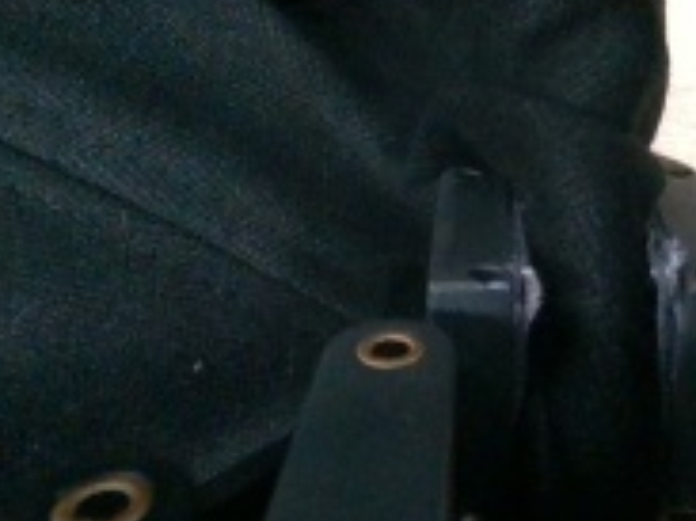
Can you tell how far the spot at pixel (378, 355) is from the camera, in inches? 3.0in from the camera.
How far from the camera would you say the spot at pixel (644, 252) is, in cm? 8.7cm or so.
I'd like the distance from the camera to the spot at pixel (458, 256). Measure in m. About 0.084m.
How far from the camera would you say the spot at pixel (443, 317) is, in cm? The spot at pixel (443, 317) sits about 8.0cm away.
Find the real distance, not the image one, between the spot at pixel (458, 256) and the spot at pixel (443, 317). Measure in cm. 0.7cm or so.
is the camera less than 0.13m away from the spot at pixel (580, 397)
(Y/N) Y.
